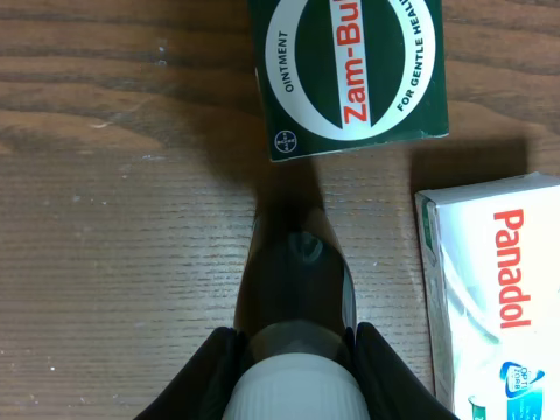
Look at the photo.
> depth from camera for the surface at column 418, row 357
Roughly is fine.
About 18 centimeters.
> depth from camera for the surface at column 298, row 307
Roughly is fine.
About 9 centimeters.
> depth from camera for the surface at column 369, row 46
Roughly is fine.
About 12 centimeters.
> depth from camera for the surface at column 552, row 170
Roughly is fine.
About 16 centimeters.
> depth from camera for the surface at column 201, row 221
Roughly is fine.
About 16 centimeters.
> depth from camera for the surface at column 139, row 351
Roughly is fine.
About 18 centimeters.
